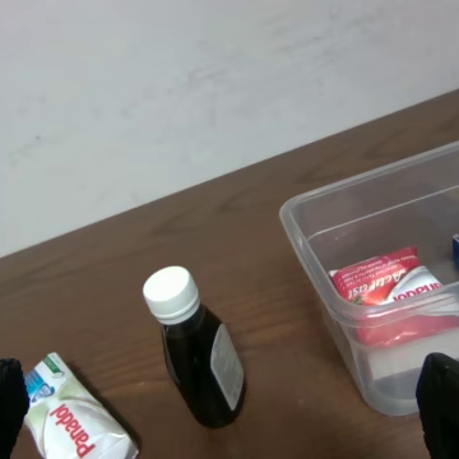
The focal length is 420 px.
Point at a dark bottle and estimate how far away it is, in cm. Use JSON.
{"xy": [204, 367], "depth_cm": 25.3}
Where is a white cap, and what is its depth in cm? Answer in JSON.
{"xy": [171, 288], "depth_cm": 23.8}
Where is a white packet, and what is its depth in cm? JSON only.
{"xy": [77, 432], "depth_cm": 27.3}
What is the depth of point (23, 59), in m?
0.51
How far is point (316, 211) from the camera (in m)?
0.30
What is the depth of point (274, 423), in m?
0.27
